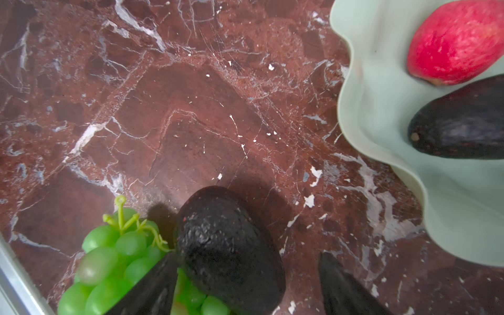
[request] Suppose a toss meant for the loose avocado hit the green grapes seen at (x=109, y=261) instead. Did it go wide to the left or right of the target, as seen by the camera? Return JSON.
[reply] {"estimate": "left"}
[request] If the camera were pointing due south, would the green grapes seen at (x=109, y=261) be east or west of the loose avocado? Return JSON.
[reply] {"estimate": "east"}
